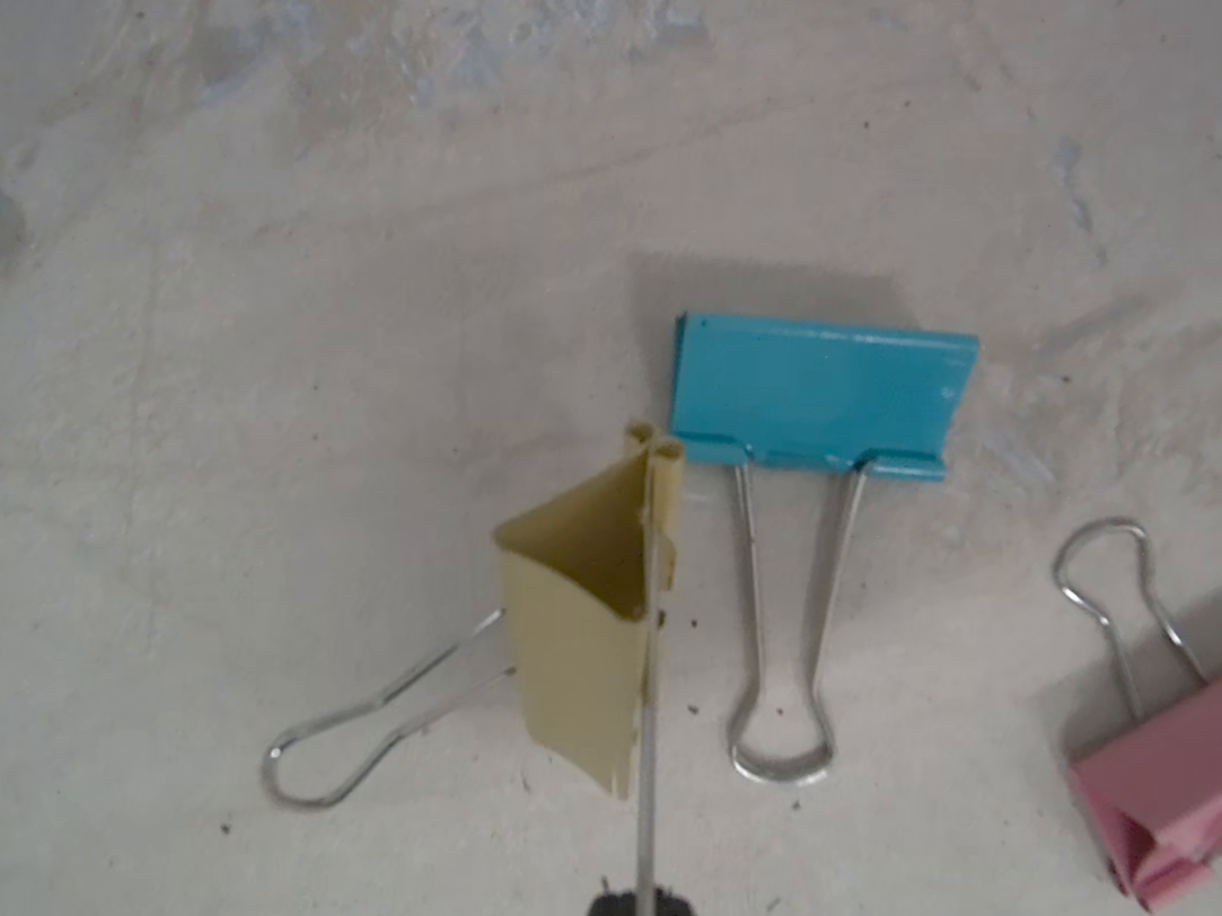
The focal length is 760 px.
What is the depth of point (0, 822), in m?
0.14
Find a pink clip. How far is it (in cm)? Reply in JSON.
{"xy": [1189, 786], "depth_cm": 12.8}
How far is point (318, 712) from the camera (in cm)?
14.2
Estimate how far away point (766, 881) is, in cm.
14.3
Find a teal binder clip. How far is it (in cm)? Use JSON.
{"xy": [791, 396], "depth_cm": 13.6}
